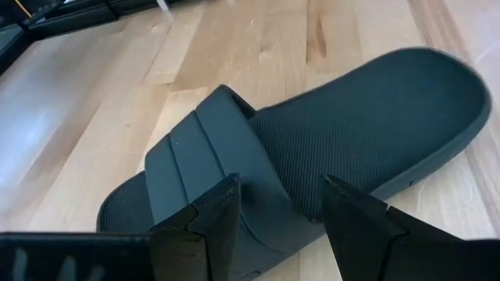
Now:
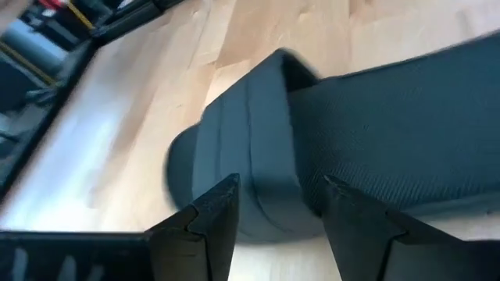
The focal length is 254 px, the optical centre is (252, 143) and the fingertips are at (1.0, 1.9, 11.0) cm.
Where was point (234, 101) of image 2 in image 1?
[189, 135]
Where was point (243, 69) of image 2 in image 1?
[200, 97]
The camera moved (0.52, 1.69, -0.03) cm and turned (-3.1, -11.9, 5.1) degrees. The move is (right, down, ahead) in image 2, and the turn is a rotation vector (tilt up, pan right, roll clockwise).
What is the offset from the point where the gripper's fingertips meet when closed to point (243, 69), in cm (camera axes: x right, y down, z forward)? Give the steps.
In image 1: (200, 97)
Lens distortion: small
Corrected for the turn = (200, 97) rotated by (3.1, 11.9, -5.1) degrees = (249, 86)
Parallax in y = 86 - 69 = 17 px
Pixels from centre = 86 - 143 = -57 px
Depth = (focal length * move down - pixels from centre * move ahead) / parallax = (254 * 1.69 - (-57) * (-0.03)) / 17 = (429.26 - 1.71) / 17 = 427.55 / 17 = 25.2 cm
Right of the camera = (x - centre x) * depth / focal length = (243 - 252) * 25.2 / 254 = -0.9 cm
Down from the camera = (y - centre y) * depth / focal length = (69 - 143) * 25.2 / 254 = -7.3 cm
From the fingertips = (right, down, depth) - fingertips = (-0.9, -7.3, 25.2) - (1.0, 1.9, 11.0) = (-1.9, -9.2, 14.2) cm
Between the fingers? no
